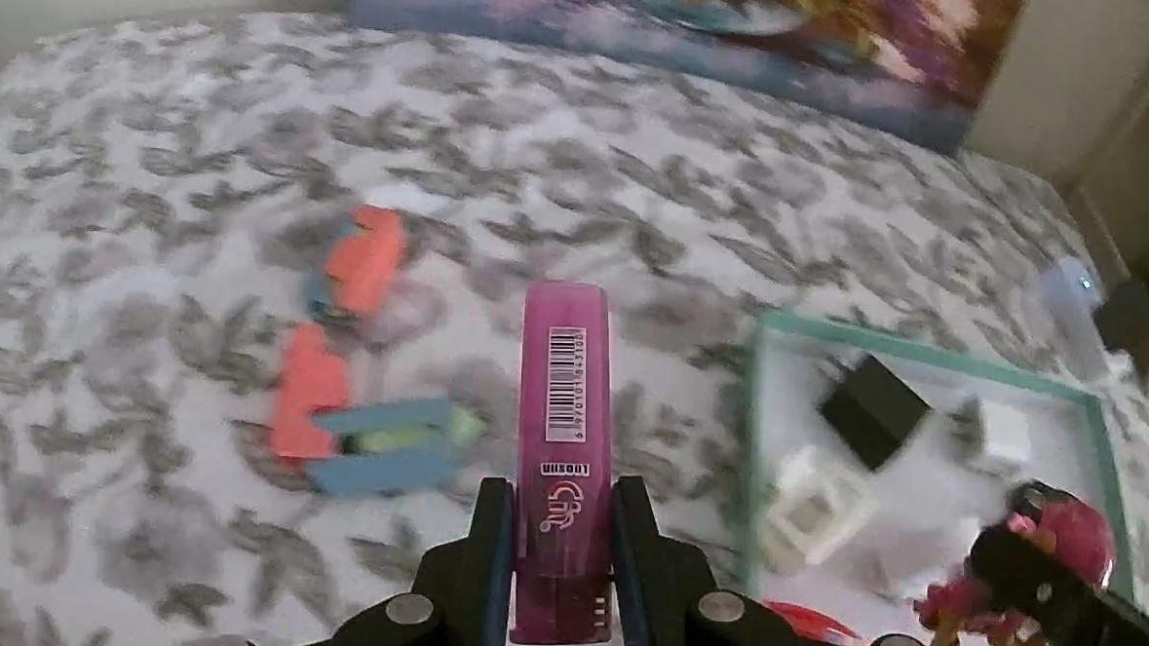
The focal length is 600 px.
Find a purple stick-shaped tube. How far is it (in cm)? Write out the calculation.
Pixel: (565, 361)
Edge pixels: (518, 462), (610, 465)
Size in the image = sqrt((610 - 518)^2 + (465 - 462)^2) = 92 px
Actual size: about 1.9 cm
Distance = focal length * actual size / size in the image = 600 * 1.9 / 92 = 12.4 cm
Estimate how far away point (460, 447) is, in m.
0.267
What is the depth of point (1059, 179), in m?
0.529
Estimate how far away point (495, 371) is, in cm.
29.7
